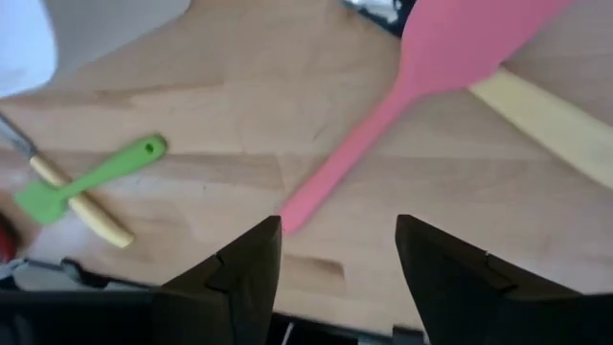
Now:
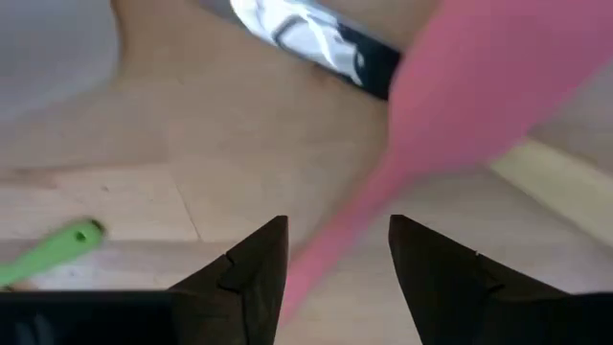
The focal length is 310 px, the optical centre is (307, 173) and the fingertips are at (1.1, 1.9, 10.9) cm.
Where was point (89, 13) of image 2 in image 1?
out of view
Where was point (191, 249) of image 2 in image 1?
[236, 161]
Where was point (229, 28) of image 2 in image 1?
out of view
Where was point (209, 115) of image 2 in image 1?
[260, 46]
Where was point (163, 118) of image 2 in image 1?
[224, 47]
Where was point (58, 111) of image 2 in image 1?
[143, 40]
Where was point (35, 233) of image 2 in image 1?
[112, 146]
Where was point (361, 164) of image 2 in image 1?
[378, 88]
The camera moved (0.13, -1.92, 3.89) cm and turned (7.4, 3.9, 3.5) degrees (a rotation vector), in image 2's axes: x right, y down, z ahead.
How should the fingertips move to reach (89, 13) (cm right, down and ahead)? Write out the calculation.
In image 1: out of view, so can't triangulate
Depth ≈ 10.6 cm
Right of the camera = (x − centre x) × depth / focal length = (89 − 307) × 10.6 / 310 = -7.5 cm
Down from the camera = (y − centre y) × depth / focal length = (13 − 173) × 10.6 / 310 = -5.5 cm
From the fingertips = (right, down, depth) − fingertips = (-7.5, -5.5, 10.6) − (1.1, 1.9, 10.9) = (-8.6, -7.4, -0.3) cm
Would closing now pinch that exact spot? no
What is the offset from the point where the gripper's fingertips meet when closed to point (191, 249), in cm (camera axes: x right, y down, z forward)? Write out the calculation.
In image 1: (236, 161)
Lens distortion: small
With the camera's turn undone = (236, 161) rotated by (-7.4, -3.9, -3.5) degrees = (214, 206)
Disparity in y = 206 − 249 = -43 px
Pixels from centre = 206 − 173 = 33 px
Depth = (focal length × move down − pixels from centre × move ahead) / disparity = (310 × (-1.92) − 33 × 3.89) / (-43) = (-595.2 − 128.37) / (-43) = -723.57 / (-43) = 16.8 cm
Right of the camera = (x − centre x) × depth / focal length = (191 − 307) × 16.8 / 310 = -6.3 cm
Down from the camera = (y − centre y) × depth / focal length = (249 − 173) × 16.8 / 310 = 4.1 cm
From the fingertips = (right, down, depth) − fingertips = (-6.3, 4.1, 16.8) − (1.1, 1.9, 10.9) = (-7.4, 2.2, 5.9) cm
Would closing now pinch that exact spot? no
